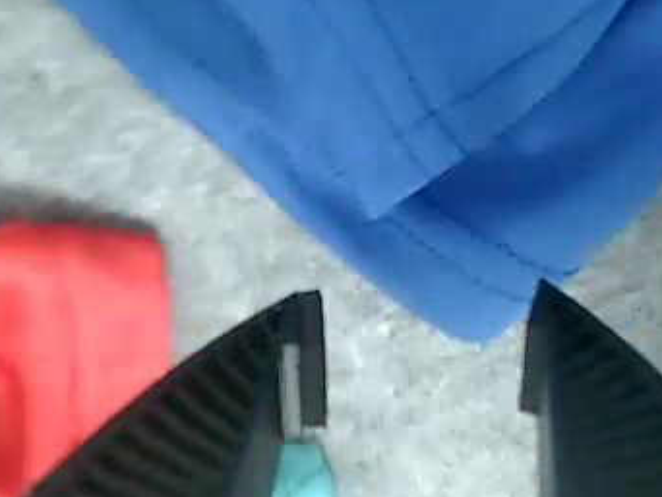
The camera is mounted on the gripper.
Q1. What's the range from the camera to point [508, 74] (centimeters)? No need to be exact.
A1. The depth is 14 cm.

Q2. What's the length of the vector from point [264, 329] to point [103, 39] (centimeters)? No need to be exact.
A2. I'd say 6 cm.

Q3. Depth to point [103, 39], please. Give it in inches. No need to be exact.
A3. 6 in.

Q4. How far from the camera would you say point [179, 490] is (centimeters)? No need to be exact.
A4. About 9 cm from the camera.

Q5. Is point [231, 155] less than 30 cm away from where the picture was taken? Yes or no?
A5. Yes.

